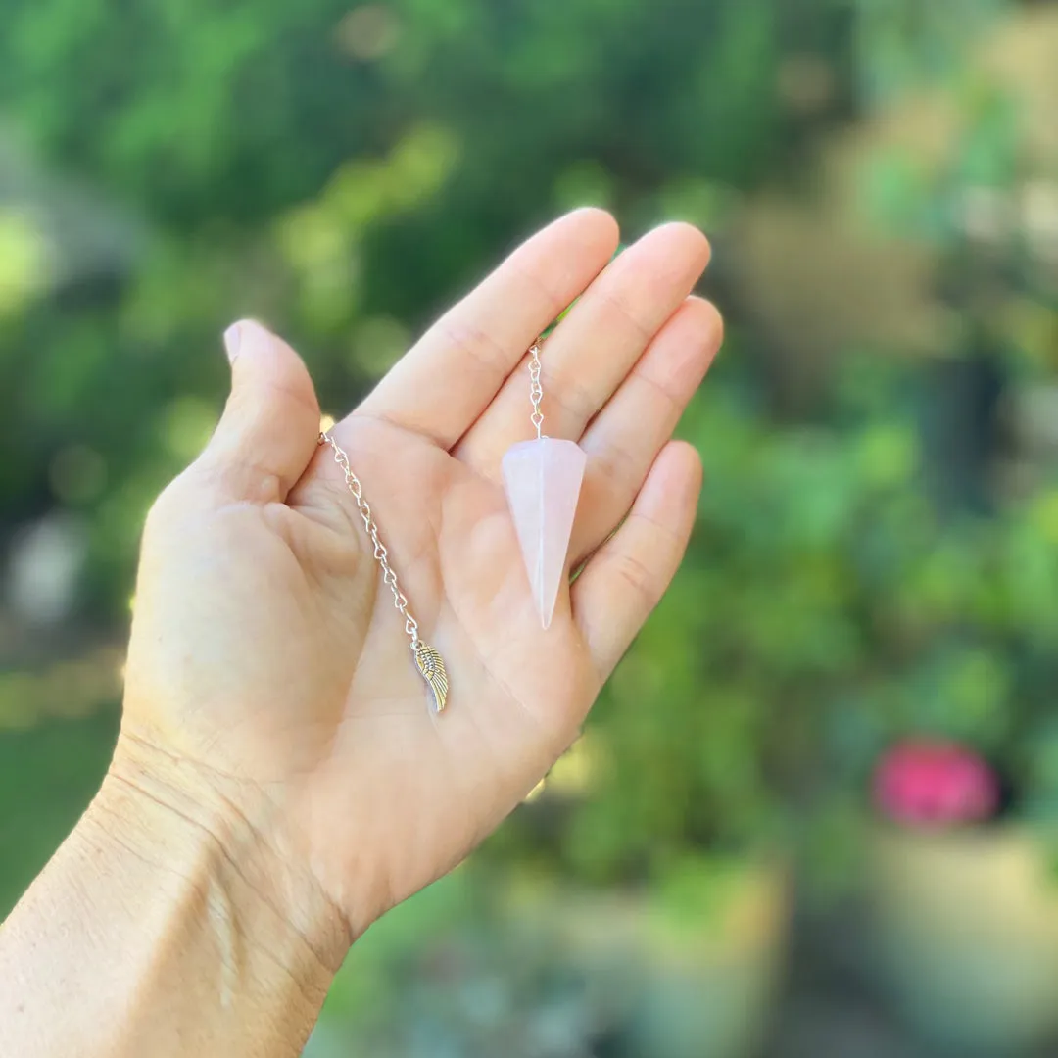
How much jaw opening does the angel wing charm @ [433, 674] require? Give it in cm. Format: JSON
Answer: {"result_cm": 0.5}
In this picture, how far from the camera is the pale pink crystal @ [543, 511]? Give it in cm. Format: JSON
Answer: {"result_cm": 38.6}
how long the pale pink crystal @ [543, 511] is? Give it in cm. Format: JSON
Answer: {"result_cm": 4.2}
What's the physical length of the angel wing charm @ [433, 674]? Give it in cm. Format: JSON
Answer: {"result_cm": 1.6}
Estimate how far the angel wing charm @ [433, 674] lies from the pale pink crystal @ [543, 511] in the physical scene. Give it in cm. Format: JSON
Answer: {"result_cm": 4.4}
